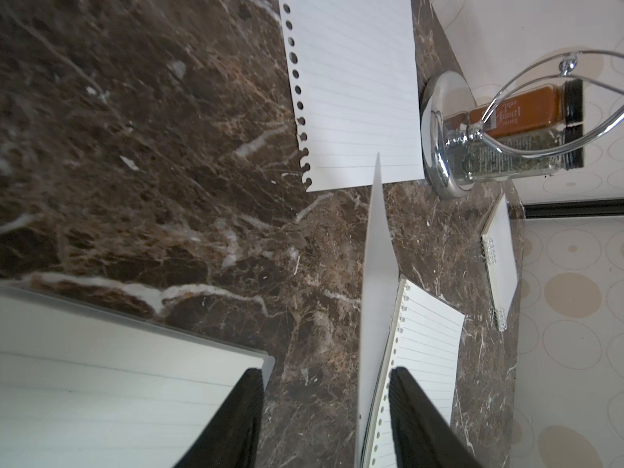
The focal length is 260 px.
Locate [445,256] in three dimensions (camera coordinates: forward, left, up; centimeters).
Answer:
(33.4, -17.4, -2.8)

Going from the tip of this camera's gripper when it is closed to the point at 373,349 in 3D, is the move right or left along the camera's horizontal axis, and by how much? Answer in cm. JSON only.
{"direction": "right", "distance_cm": 5.0}

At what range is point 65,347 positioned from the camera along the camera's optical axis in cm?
10.0

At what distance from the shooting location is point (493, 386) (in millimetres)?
479

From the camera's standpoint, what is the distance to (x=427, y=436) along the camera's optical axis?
0.063 metres

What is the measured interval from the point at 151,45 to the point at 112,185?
0.206 feet

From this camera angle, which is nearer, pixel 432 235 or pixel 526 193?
pixel 432 235

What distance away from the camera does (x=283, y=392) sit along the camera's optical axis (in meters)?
0.169

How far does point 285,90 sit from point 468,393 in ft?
1.511

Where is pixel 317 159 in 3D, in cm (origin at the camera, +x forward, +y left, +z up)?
(18.8, -0.4, 5.0)

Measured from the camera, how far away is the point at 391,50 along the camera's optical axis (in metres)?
0.250

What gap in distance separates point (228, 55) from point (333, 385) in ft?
0.706

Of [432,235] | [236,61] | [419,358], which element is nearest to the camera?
[236,61]

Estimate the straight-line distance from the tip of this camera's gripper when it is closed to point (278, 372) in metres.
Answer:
0.082

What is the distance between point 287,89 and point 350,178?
77mm

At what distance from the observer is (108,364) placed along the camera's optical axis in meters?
0.109

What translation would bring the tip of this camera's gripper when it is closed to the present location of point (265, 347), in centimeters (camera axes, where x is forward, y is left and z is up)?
(6.5, 3.3, -1.4)

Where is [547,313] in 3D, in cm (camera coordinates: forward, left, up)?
(64.4, -60.7, -19.2)

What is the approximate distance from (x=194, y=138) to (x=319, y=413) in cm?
18.6

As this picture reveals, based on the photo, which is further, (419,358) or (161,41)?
(419,358)

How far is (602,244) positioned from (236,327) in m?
0.890

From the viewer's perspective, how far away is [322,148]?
0.627 feet

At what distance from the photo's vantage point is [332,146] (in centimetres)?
19.8

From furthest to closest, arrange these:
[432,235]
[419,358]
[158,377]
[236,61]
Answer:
[432,235] → [419,358] → [236,61] → [158,377]

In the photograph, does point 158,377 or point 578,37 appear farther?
point 578,37

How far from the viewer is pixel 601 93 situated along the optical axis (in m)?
0.397

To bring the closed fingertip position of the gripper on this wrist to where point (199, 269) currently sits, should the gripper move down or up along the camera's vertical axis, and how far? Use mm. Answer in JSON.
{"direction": "up", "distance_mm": 33}
